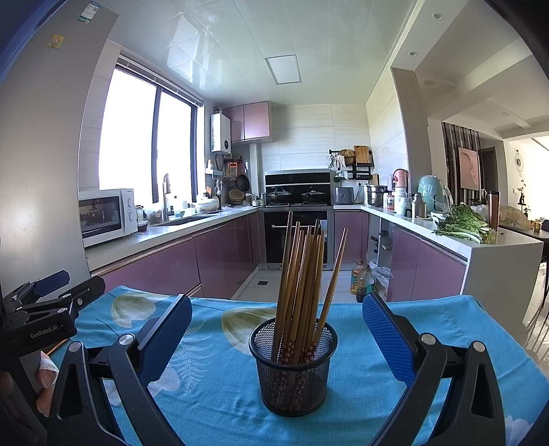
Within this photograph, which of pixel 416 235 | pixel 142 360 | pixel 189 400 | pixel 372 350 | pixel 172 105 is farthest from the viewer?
pixel 172 105

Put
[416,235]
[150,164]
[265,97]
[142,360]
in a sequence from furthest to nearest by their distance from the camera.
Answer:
1. [265,97]
2. [150,164]
3. [416,235]
4. [142,360]

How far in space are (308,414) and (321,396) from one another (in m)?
0.029

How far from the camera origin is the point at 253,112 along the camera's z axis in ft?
8.236

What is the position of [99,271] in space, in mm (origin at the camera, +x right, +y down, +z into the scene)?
(-625, 120, 543)

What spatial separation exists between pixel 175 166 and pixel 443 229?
2336 millimetres

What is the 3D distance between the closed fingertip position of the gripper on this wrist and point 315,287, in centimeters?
11.6

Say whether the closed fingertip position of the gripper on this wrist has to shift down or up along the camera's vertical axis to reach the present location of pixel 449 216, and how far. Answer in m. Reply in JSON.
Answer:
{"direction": "up", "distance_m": 0.122}

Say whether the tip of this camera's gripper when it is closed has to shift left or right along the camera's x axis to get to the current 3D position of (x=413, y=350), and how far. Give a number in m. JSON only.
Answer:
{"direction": "right", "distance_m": 0.053}

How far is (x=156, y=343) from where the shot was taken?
0.069 m

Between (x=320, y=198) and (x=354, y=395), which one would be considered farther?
(x=320, y=198)

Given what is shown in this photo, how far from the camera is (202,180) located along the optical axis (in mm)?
2329

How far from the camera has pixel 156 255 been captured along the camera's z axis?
0.872 m

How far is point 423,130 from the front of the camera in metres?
1.355

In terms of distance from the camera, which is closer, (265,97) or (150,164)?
(150,164)

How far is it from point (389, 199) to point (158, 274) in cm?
185.0

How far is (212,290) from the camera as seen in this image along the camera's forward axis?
1.424 m

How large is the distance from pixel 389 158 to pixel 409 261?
1.439 metres

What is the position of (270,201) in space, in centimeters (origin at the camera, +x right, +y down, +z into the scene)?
(-7.5, -44.8, 263.2)

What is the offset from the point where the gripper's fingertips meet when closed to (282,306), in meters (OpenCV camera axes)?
(0.006, 0.040, 0.097)

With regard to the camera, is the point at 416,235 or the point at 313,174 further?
the point at 313,174

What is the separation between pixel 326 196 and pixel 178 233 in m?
1.968

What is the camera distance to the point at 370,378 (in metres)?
0.214

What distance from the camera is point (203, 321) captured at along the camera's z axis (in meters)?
0.362

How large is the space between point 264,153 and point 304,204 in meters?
1.066

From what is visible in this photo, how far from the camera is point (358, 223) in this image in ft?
7.511

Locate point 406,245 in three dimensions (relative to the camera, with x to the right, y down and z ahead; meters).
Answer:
(0.746, 0.045, 1.044)
